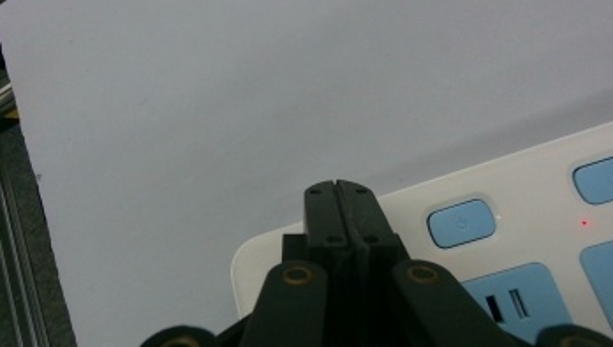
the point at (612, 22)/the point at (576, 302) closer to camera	point at (576, 302)
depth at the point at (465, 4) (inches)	6.4
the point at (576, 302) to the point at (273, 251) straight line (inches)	3.4
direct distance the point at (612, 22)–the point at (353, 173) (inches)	4.4
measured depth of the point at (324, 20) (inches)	7.0
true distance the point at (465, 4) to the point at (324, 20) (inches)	2.4
